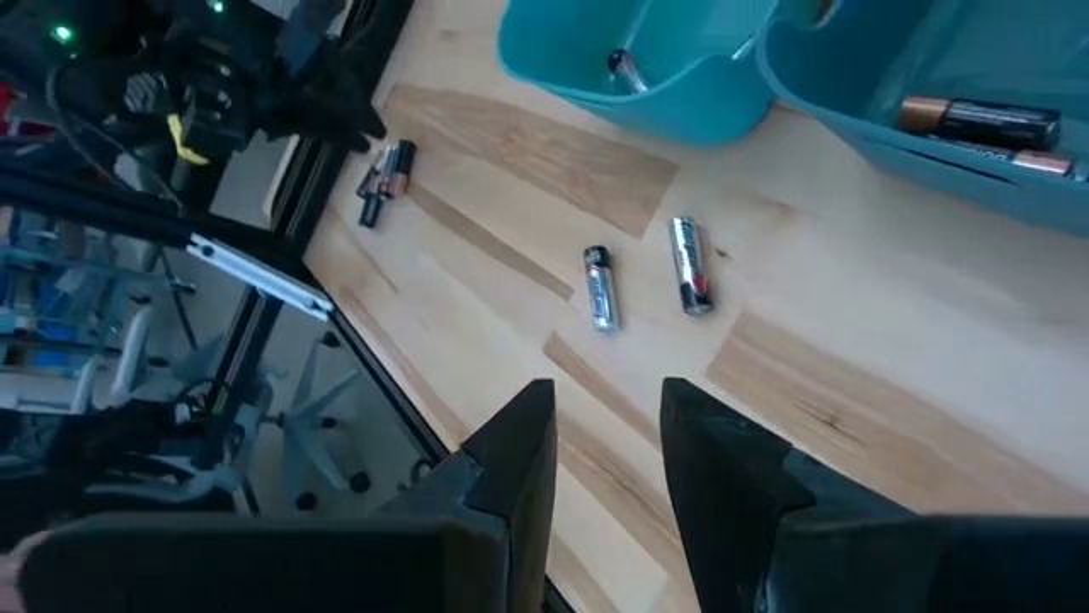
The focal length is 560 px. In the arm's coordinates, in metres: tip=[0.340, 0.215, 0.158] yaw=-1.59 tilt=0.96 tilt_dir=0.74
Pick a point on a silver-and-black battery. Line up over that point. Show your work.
Silver-and-black battery: at (596, 256)
Where the gripper would land: (859, 438)
Offset right in the picture ≈ -0.118 m
Offset up in the picture ≈ 0.105 m
Picture right, in the arm's axes = (cos(yaw), sin(yaw)) = (cos(-1.59), sin(-1.59)) = (-0.019, -1.000)
Picture up, in the arm's axes = (-sin(yaw), cos(yaw)) = (1.000, -0.019)
Move = offset right * picture right + offset up * picture up = -0.118 * (-0.019, -1.000) + 0.105 * (1.000, -0.019) = (0.107, 0.116) m
Target = tip + move = (0.340, 0.215) + (0.107, 0.116) = (0.447, 0.331) m
Distance to move = sqrt(0.107^2 + 0.116^2) = 0.158 m
Already lined up (within 0.02 m)? 0.158 >= 0.02, so no
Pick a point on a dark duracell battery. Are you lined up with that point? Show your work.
Dark duracell battery: at (992, 125)
Where the gripper would land: (859, 438)
Offset right in the picture ≈ 0.062 m
Offset up in the picture ≈ 0.108 m
Picture right, in the arm's axes = (cos(yaw), sin(yaw)) = (cos(-1.59), sin(-1.59)) = (-0.019, -1.000)
Picture up, in the arm's axes = (-sin(yaw), cos(yaw)) = (1.000, -0.019)
Move = offset right * picture right + offset up * picture up = 0.062 * (-0.019, -1.000) + 0.108 * (1.000, -0.019) = (0.107, -0.064) m
Target = tip + move = (0.340, 0.215) + (0.107, -0.064) = (0.447, 0.151) m
Distance to move = sqrt(0.107^2 + (-0.064)^2) = 0.125 m
Lined up (within 0.02 m)? 0.125 >= 0.02, so no
